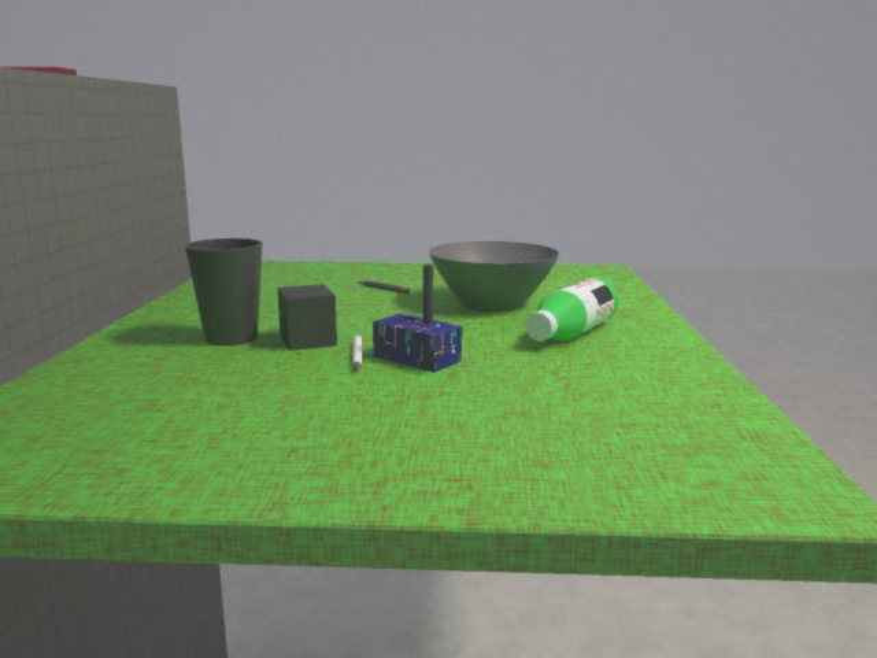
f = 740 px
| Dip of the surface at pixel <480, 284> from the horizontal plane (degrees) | 57 deg |
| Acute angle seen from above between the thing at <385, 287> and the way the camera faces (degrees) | 53 deg |
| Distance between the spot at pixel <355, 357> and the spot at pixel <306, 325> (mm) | 79 mm |
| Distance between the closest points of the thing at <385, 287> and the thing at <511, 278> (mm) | 66 mm |
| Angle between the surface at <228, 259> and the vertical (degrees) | 7 deg |
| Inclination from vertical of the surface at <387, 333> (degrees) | 0 deg |
